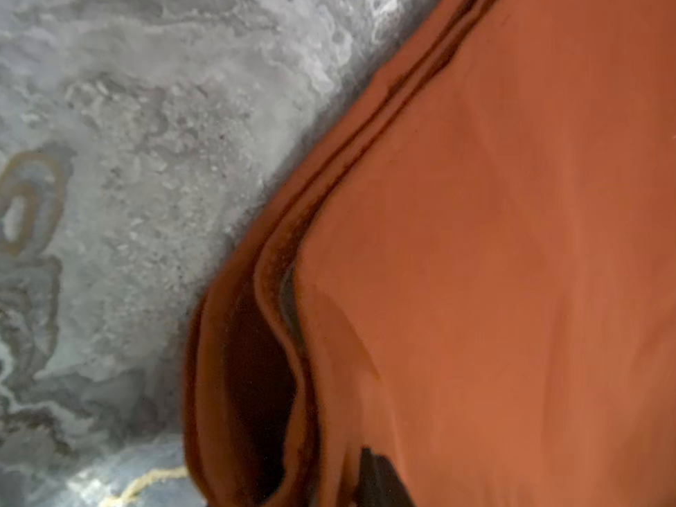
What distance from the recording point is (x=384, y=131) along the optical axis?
0.11m

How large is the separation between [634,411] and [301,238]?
26.8 centimetres

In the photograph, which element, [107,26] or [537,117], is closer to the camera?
[107,26]

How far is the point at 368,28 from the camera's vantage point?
0.10m

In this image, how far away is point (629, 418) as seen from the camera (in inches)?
11.13

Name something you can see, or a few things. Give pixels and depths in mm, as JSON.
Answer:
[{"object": "skirt", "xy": [517, 221], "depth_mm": 154}]

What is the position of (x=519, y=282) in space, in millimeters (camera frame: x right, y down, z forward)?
(61, 9, 164)

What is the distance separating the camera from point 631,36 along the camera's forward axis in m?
0.18

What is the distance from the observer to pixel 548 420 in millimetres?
208

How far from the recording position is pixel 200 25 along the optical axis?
0.266 feet

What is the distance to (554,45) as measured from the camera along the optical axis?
0.474ft

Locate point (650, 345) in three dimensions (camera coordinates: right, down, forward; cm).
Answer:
(17.2, 4.7, 27.5)

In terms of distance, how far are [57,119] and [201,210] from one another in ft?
0.10

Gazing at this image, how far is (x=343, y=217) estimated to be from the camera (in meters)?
0.11

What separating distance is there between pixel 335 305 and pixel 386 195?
2.8 centimetres

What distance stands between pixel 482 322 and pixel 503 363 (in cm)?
2.4

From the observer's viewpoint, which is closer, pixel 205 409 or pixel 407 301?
pixel 205 409

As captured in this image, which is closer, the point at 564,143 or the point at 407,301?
the point at 407,301
